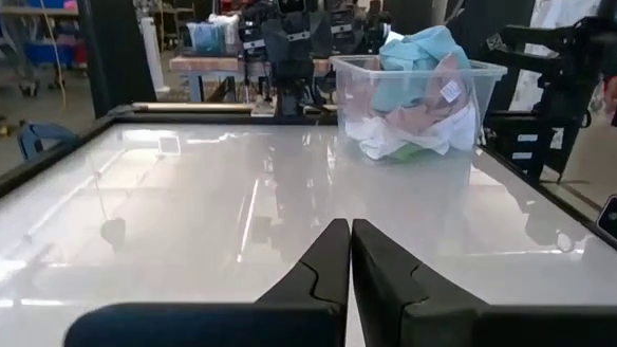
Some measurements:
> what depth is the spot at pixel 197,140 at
Around 25.6 inches.
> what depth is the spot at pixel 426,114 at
Around 21.3 inches.
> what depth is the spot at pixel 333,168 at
Around 21.2 inches.
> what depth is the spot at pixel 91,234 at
Around 15.1 inches.
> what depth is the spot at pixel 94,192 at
Around 18.6 inches.
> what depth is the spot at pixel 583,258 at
Around 13.2 inches.
